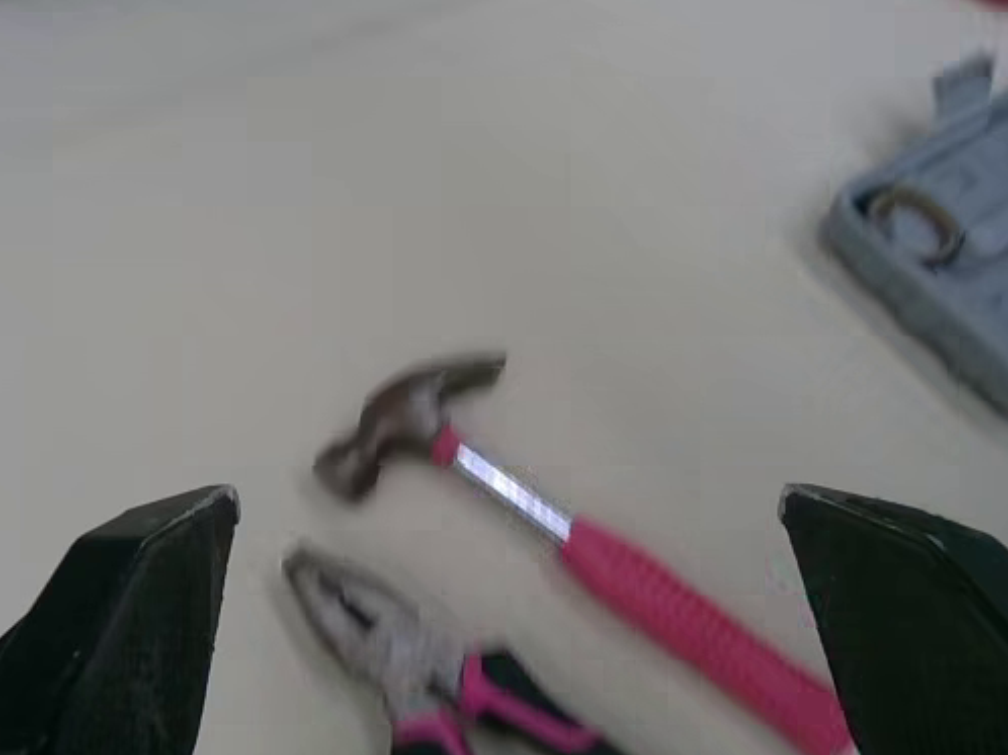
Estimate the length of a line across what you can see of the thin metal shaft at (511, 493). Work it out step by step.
True span ≈ 4.3 cm
Edge pixels: (456, 456), (568, 532)
Span in pixels = √((568 − 456)² + (532 − 456)²) = 135 px
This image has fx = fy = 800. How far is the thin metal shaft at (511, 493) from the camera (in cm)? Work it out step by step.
Distance from the camera = focal length × true span ÷ span in pixels = 800 × 4.3 ÷ 135 = 25.5 cm
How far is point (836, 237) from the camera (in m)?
0.322
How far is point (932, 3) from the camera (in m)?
0.412
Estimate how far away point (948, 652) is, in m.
0.072
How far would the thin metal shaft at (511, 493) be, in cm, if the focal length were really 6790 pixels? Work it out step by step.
Distance from the camera = focal length × true span ÷ span in pixels = 6790 × 4.3 ÷ 135 = 216.3 cm
